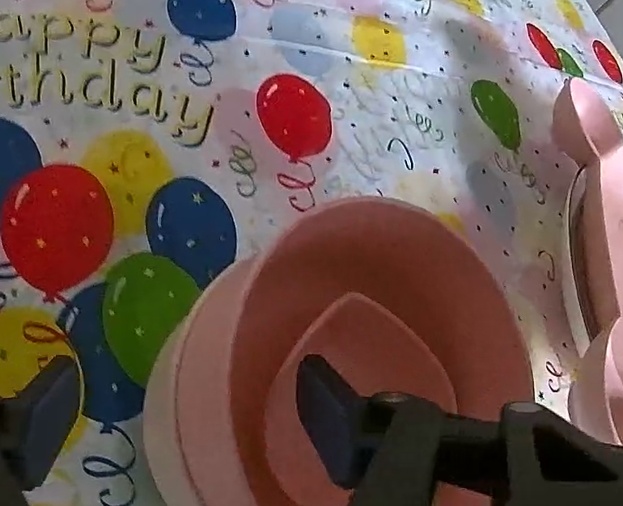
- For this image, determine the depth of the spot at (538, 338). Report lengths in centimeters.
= 33.4
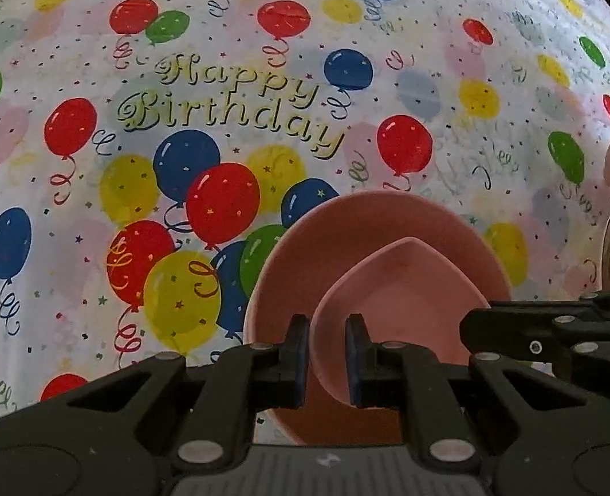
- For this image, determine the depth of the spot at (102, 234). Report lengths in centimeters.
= 23.5
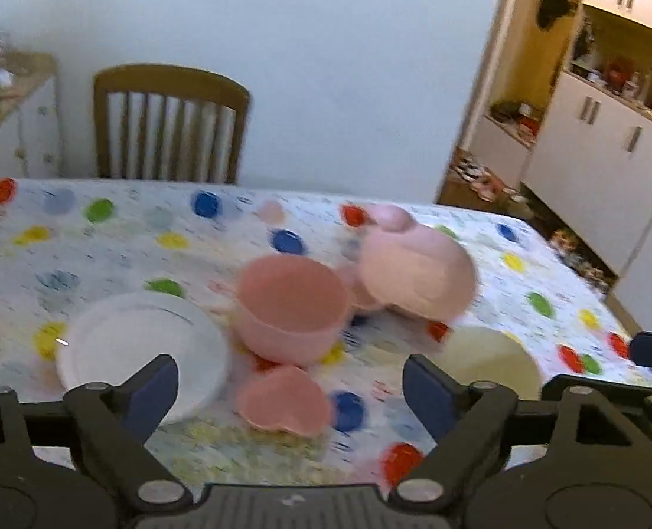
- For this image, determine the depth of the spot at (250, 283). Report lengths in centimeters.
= 41.9
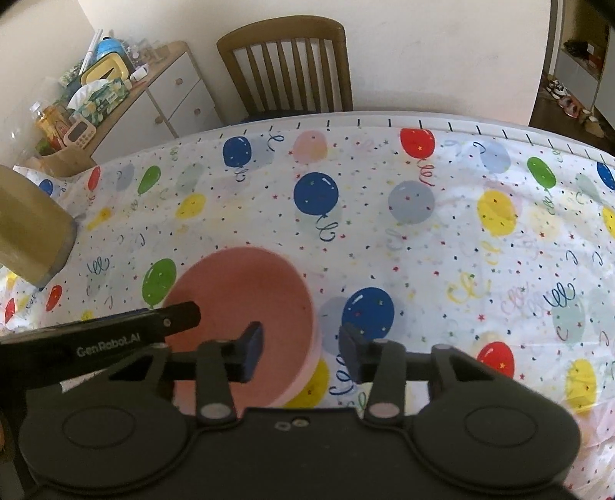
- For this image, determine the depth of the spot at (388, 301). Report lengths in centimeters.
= 20.9
